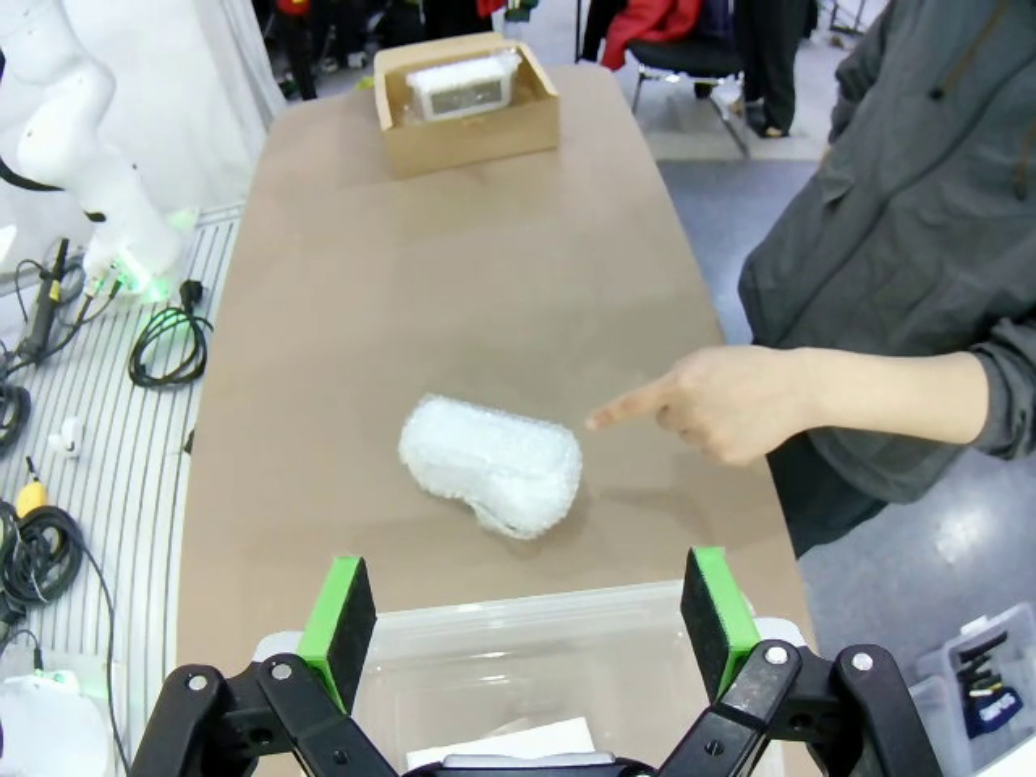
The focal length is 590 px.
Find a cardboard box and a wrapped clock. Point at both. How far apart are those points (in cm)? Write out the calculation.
Cardboard box: pixel (471, 144), depth ~ 76.1 cm
Wrapped clock: pixel (489, 462), depth ~ 47.0 cm
Offset across the image ~ 40.3 cm
Depth offset = 76.1 - 47.0 = 29.1 cm
Total distance = sqrt(offset across the image**2 + depth offset**2) = sqrt(40.3**2 + 29.1**2) = 49.7 cm
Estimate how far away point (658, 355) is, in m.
0.616
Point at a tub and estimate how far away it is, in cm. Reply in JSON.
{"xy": [534, 656], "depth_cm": 47.0}
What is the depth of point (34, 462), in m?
0.728
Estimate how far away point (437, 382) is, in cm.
60.9
